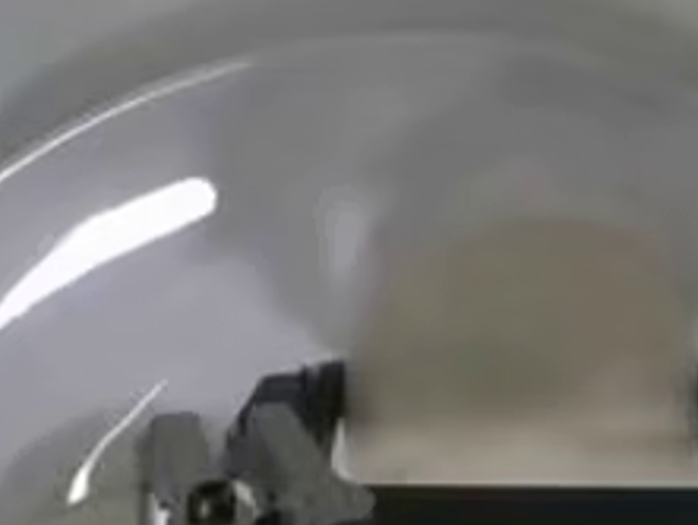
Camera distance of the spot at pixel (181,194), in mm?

239 mm

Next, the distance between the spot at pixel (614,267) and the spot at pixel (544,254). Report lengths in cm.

1.6 cm

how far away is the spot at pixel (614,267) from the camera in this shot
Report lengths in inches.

8.9 in

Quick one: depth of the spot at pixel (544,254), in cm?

22.8 cm

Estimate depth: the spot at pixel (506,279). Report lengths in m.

0.228 m

